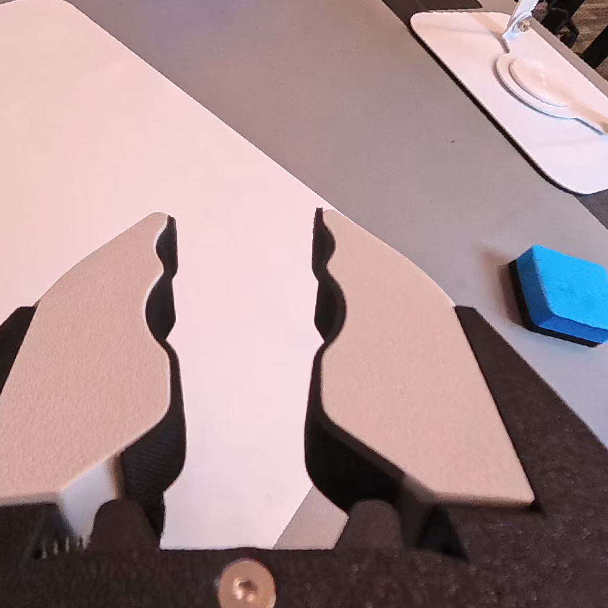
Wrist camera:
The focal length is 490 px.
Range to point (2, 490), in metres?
0.061 m.
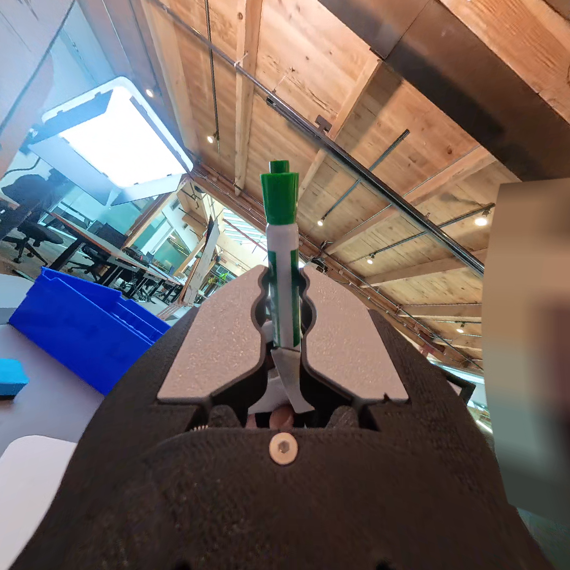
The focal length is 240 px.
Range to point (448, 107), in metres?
1.298 m.
